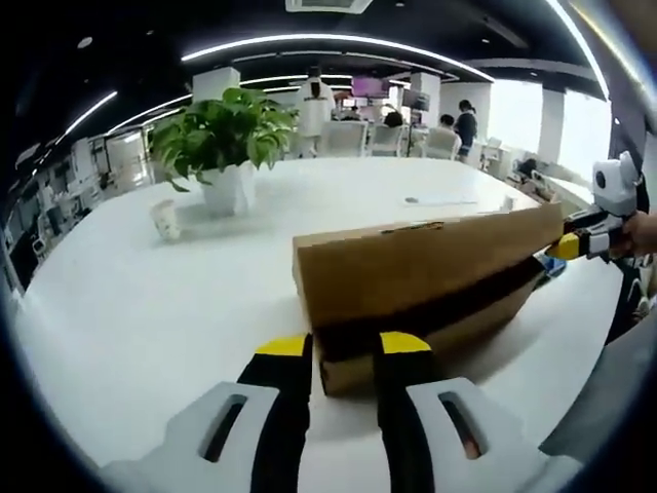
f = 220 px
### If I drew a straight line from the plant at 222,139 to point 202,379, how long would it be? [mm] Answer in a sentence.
Taking depth into account, the plant at 222,139 and point 202,379 are 427 millimetres apart.

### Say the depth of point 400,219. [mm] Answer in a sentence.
The distance from the camera to point 400,219 is 477 millimetres.

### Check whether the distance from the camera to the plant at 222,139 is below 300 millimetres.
Nope

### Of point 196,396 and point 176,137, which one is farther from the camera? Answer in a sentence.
Of point 176,137 and point 196,396, the one sitting further away is point 176,137.

